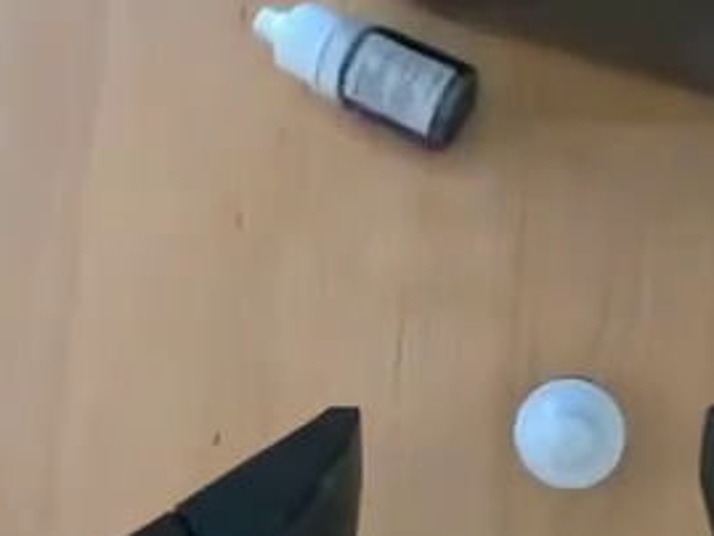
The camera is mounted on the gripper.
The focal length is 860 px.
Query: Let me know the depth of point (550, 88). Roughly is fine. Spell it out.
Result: seven inches
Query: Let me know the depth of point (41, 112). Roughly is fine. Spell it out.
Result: eight inches
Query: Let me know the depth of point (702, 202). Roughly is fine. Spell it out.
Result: seven inches
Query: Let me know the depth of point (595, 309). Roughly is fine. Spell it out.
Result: seven inches
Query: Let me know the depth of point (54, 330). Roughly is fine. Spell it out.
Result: eight inches
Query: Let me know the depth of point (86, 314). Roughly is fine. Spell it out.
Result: eight inches
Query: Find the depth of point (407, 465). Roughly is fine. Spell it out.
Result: seven inches
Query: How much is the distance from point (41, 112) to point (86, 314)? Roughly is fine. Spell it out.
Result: two inches
